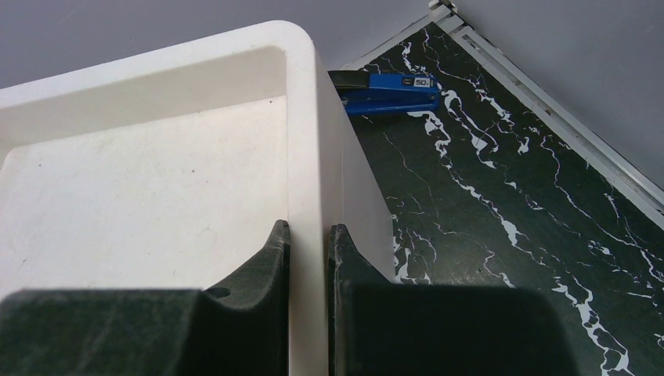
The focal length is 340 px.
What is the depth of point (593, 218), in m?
0.34
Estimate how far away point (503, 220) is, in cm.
36.5
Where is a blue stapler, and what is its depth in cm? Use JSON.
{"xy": [374, 94], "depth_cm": 42.9}
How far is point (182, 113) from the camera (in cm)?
20.3
